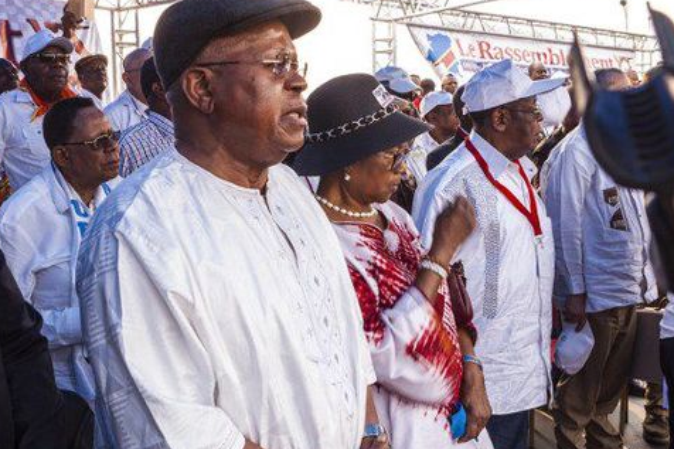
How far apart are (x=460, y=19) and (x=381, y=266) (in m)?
19.1

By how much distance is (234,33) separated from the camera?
66.4 inches

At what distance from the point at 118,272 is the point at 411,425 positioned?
1.21 meters

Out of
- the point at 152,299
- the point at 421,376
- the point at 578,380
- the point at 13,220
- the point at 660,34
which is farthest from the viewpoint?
the point at 578,380

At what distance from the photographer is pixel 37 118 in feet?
16.7

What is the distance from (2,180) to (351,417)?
4.20 metres

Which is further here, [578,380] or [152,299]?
[578,380]

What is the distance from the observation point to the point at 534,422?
18.0 ft

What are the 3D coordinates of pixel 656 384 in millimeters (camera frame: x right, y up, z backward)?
(2268, -1137, -5655)

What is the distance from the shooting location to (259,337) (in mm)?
1523

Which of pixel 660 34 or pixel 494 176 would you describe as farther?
pixel 494 176

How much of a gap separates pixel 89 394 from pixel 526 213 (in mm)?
1981

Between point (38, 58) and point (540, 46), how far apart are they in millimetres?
19120

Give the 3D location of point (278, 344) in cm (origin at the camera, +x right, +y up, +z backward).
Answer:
(-12, -24, -156)

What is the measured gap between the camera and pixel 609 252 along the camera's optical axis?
14.8 feet

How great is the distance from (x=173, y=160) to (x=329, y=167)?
2.83 feet

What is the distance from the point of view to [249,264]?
158 centimetres

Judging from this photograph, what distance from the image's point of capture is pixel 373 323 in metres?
2.27

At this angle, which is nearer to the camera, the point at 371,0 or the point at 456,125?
the point at 456,125

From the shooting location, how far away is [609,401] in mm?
4899

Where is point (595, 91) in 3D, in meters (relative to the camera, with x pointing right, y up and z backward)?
(0.16, 0.08, -0.49)

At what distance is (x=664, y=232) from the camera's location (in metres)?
0.51

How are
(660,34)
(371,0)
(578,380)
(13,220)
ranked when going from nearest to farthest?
(660,34) < (13,220) < (578,380) < (371,0)
